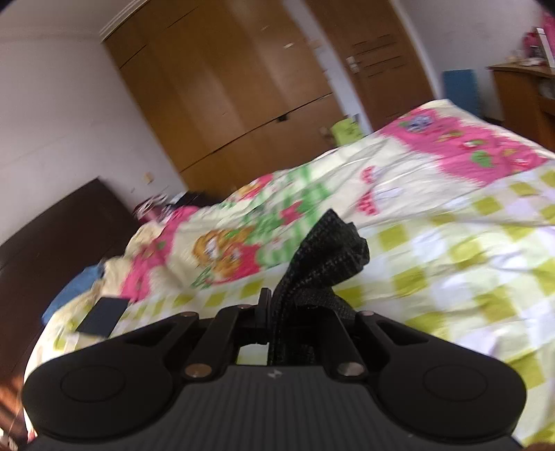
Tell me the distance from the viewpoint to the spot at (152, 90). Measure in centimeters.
196.8 cm
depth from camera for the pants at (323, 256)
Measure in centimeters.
11.8 cm
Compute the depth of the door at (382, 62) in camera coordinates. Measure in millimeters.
2031 mm
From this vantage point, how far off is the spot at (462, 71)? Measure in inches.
55.6 in
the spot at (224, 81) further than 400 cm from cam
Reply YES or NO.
NO
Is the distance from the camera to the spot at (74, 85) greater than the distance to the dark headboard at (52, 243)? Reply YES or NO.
YES
